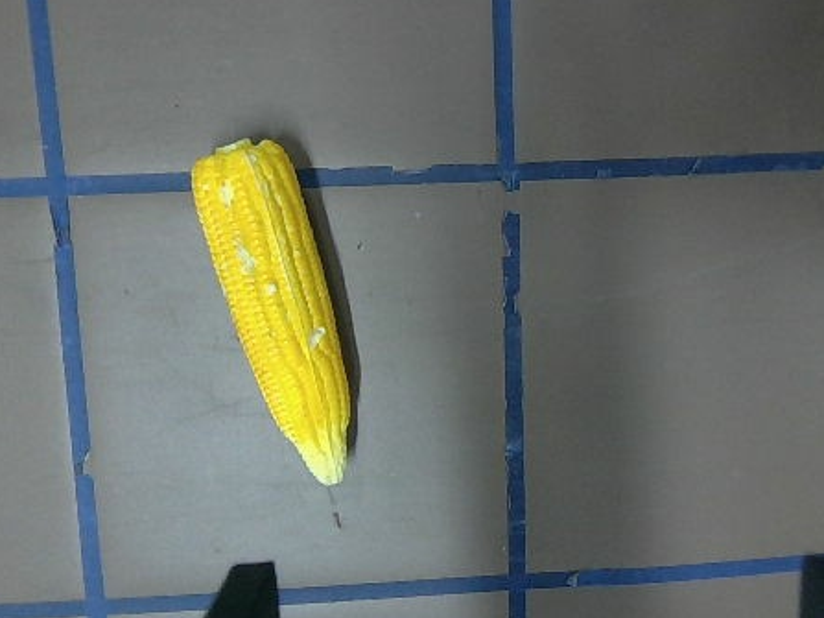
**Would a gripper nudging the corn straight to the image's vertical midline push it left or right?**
Right.

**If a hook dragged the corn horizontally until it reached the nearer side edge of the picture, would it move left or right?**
Left.

